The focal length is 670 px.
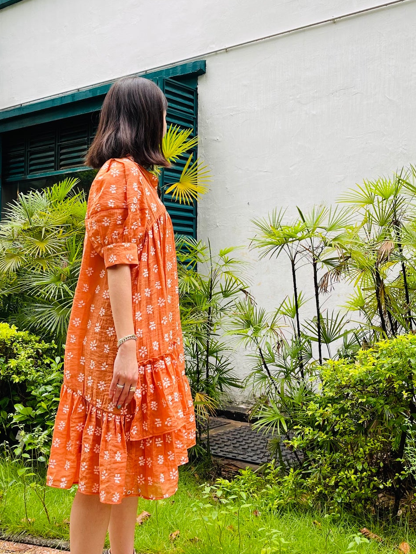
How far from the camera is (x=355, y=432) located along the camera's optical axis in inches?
143

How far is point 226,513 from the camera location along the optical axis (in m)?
3.41

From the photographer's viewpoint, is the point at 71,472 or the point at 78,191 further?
the point at 78,191

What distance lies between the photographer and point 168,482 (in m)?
2.37

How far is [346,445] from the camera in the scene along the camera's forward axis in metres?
3.66

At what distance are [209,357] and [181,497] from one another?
1.63 metres

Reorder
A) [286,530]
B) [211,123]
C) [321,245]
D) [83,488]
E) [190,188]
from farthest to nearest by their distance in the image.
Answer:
[211,123], [190,188], [321,245], [286,530], [83,488]

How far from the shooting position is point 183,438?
2450mm

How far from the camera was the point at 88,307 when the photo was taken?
237 cm

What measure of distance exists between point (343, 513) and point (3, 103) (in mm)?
7702

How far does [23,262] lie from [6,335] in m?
1.10

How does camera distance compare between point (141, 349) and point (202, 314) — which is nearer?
point (141, 349)

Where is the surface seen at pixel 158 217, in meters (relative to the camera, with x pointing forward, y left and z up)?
(2.43, 0.18, 0.22)

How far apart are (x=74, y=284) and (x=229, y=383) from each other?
4.80 ft

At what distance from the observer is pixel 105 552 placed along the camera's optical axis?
3.18m

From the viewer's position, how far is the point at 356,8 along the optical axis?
5.97 m

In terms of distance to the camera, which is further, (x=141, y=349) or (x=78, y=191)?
(x=78, y=191)

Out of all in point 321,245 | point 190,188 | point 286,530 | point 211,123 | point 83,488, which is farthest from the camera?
point 211,123

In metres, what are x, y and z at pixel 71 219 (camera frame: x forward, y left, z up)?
(5.65, 1.17, 0.49)

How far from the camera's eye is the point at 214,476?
4495 millimetres

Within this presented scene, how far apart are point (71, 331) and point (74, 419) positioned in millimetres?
303

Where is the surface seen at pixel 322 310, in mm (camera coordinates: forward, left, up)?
(6156, -1027, -300)

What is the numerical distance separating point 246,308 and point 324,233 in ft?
3.08
